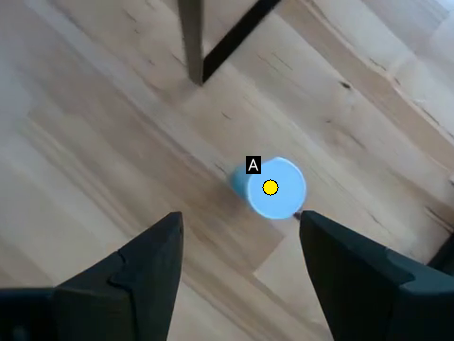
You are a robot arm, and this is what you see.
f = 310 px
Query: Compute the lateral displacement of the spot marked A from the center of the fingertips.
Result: Right 1.1cm
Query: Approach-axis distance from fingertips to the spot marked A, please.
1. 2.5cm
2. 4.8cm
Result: 1
